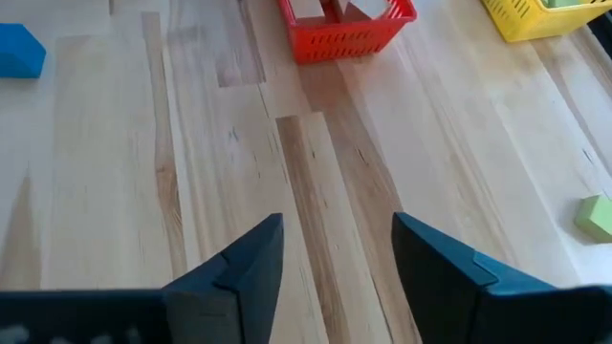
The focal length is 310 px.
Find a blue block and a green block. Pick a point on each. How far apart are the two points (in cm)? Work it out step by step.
Blue block: pixel (22, 51), depth ≈ 24.4 cm
Green block: pixel (594, 218), depth ≈ 27.0 cm
Offset in the image plane ≈ 49.6 cm
Depth offset = 27.0 − 24.4 = 2.6 cm
Distance = √(offset in the image plane² + depth offset²) = √(49.6² + 2.6²) = 49.7 cm
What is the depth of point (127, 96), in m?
0.267
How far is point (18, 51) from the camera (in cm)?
24.1
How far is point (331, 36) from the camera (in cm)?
26.9
